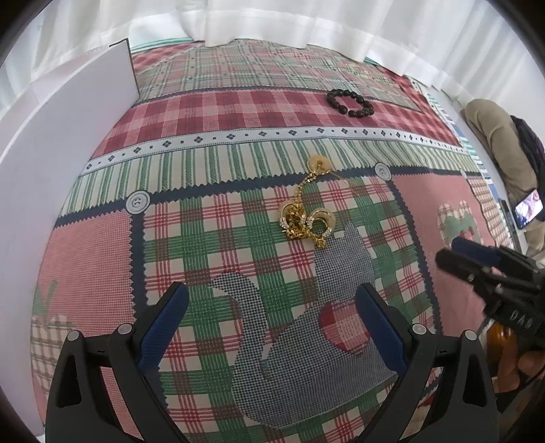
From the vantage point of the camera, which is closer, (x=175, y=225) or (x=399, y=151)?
(x=175, y=225)

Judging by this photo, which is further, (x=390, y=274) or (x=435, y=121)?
(x=435, y=121)

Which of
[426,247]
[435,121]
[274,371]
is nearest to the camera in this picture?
[274,371]

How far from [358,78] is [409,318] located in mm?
419

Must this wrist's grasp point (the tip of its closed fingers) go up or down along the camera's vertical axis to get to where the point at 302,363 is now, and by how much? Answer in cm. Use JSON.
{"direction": "down", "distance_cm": 5.8}

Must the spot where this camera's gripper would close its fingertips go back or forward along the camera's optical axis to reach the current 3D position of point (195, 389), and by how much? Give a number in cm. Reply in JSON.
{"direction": "back", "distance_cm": 3.0}

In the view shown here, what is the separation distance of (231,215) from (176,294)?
0.081 meters

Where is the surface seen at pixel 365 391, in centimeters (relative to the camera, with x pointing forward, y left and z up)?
(11.1, -7.2, -12.6)

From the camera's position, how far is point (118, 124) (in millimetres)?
187

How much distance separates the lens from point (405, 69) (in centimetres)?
36.9

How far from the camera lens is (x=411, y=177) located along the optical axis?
0.690ft

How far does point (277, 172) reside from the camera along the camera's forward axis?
0.597 ft

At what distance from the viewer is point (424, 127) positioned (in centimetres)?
29.0

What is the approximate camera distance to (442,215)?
0.643 ft

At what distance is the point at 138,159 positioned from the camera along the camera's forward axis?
0.553 ft

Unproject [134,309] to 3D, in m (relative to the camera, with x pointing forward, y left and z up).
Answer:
(0.118, 0.097, -0.060)

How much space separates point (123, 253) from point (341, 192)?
0.193 metres

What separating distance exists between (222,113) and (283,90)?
0.102m

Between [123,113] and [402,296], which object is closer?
[402,296]

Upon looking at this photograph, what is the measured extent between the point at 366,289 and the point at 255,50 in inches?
17.53

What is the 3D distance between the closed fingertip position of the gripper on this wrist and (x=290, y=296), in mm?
22

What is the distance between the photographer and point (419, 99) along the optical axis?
0.363 m

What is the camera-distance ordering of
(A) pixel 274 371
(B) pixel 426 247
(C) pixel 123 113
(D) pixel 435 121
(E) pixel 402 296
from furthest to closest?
(D) pixel 435 121
(C) pixel 123 113
(B) pixel 426 247
(E) pixel 402 296
(A) pixel 274 371

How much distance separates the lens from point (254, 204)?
166 millimetres

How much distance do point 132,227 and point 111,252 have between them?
0.091 feet

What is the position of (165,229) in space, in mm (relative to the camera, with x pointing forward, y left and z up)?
(147, 80, -3)

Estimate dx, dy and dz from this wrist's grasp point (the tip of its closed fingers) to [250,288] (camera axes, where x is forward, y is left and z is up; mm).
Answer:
(8, 14, -8)
